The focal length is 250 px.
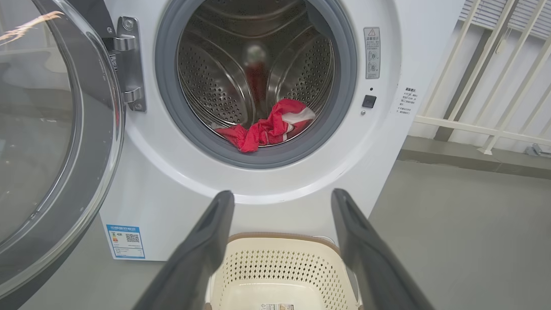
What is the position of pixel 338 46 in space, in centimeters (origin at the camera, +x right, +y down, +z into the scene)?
(10.0, -17.1, 38.8)

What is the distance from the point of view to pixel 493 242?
833mm

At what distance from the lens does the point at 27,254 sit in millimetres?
248

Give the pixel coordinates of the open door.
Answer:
(23, 148)

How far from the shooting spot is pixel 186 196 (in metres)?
0.486

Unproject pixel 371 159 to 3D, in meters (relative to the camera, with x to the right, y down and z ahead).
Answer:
(0.188, 0.009, 0.477)

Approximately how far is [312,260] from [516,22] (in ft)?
4.669

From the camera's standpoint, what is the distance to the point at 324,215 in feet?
1.770

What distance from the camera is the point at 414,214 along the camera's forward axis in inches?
36.28

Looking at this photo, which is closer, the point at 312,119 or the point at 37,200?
the point at 37,200

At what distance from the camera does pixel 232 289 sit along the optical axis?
550mm

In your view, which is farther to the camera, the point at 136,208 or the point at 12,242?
the point at 136,208

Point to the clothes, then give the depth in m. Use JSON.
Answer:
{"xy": [266, 128], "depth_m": 0.535}

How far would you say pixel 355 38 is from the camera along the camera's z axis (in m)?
0.384

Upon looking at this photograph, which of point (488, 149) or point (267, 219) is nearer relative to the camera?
point (267, 219)

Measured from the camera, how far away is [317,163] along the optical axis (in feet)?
1.620

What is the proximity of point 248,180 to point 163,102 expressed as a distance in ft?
0.692

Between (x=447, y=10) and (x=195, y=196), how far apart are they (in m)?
0.530

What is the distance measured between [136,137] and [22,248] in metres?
0.221
